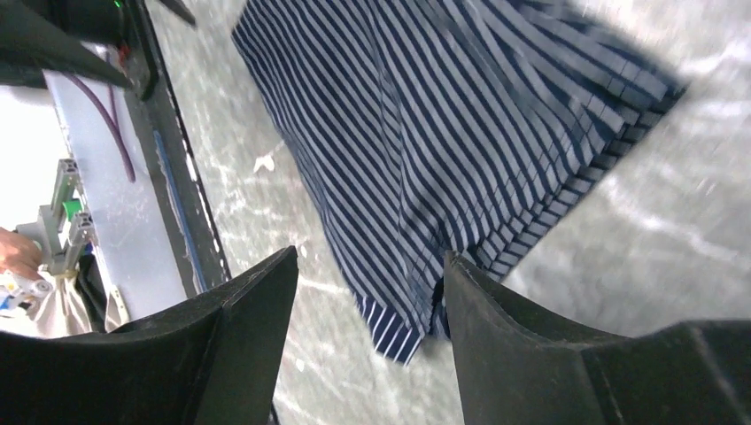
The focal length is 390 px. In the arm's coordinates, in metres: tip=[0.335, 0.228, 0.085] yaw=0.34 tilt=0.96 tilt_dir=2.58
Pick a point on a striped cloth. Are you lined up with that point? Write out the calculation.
Striped cloth: pixel (460, 108)
Where the gripper would land if lowered straight down: (454, 231)
Error right in the picture: about 0.001 m
Error up in the picture: about 0.060 m
Picture right, in the arm's axes = (cos(yaw), sin(yaw)) = (cos(0.34), sin(0.34)) = (0.943, 0.333)
Picture up, in the arm's axes = (-sin(yaw), cos(yaw)) = (-0.333, 0.943)
Move = error right * picture right + error up * picture up = 0.001 * (0.943, 0.333) + 0.060 * (-0.333, 0.943) = (-0.019, 0.057) m
Target = tip + move = (0.335, 0.228) + (-0.019, 0.057) = (0.316, 0.285) m
Length of the move = sqrt((-0.019)^2 + 0.057^2) = 0.060 m
Lined up (within 0.02 m)? 0.060 >= 0.02, so no
